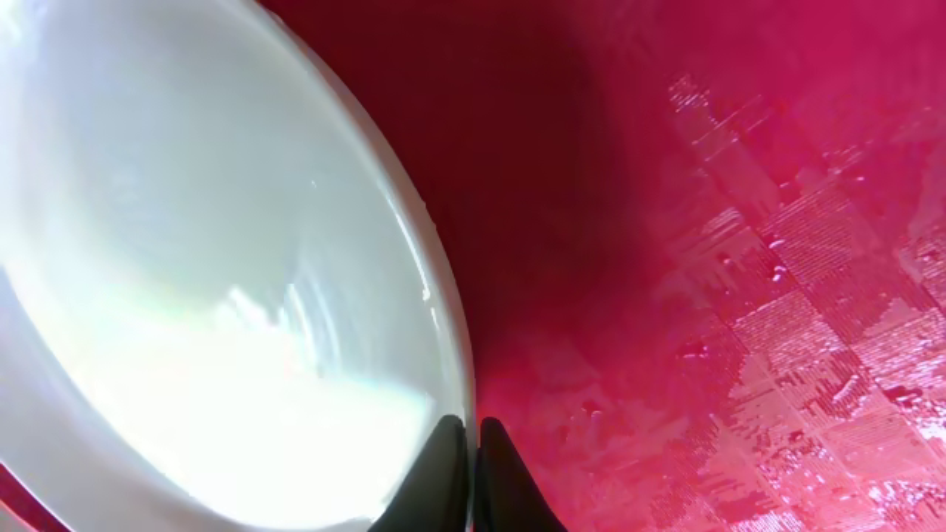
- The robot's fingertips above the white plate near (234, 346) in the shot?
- No.
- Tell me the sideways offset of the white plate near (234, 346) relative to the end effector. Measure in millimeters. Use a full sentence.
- The lateral move that lines the hand up with the white plate near (234, 346) is 65 mm to the left.
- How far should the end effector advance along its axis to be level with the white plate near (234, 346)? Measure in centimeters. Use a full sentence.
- Ignoring sideways offset, the white plate near (234, 346) is ahead of the fingertips along the gripper's pointing direction by 3.9 cm.
